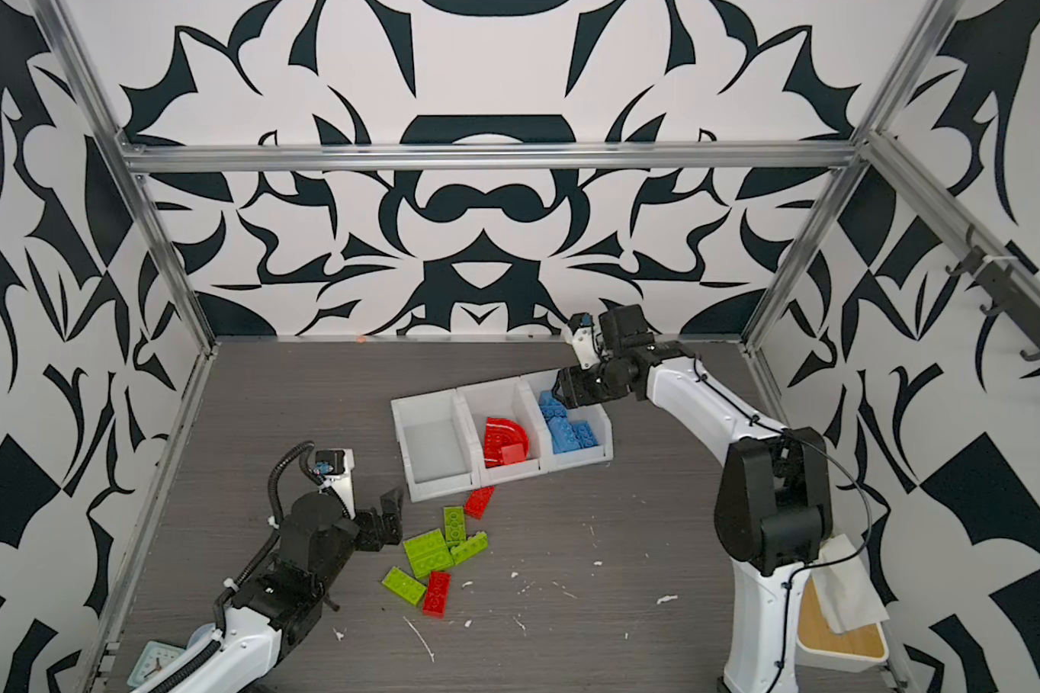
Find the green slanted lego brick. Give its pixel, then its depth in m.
(476, 546), 0.929 m
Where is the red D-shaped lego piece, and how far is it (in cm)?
(504, 441), 103.8 cm
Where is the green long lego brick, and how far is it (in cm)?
(454, 516), 94.8 cm
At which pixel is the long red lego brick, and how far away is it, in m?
(476, 505), 0.978 m
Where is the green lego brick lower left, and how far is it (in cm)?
(402, 583), 88.3 cm
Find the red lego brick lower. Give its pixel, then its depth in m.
(438, 586), 0.882 m
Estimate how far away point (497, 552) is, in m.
0.934
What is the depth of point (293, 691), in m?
0.808
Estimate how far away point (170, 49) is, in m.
0.841
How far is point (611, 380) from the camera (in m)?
0.845
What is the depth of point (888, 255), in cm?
90.9
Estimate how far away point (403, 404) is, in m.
1.034
